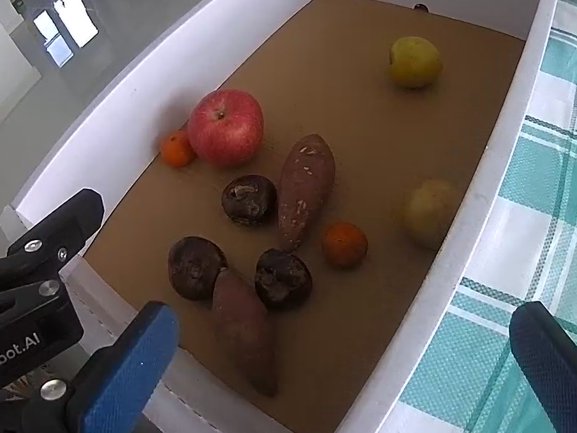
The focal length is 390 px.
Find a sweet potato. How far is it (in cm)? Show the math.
Pixel: (309, 170)
Edges: (279, 187), (327, 198)
Size in pixels = √((327 − 279)² + (198 − 187)²) = 49 px
Real size ≈ 3.6 cm
Depth = focal length × real size / size in pixels = 390 × 3.6 / 49 = 28.7 cm
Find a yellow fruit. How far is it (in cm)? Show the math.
Pixel: (415, 61)
Edges: (389, 62), (442, 62)
Size in pixels = 442 − 389 = 53 px
Real size ≈ 4.8 cm
Depth = focal length × real size / size in pixels = 390 × 4.8 / 53 = 35.3 cm
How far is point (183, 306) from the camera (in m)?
0.28
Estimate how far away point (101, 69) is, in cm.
151.9
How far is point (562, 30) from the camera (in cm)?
40.8
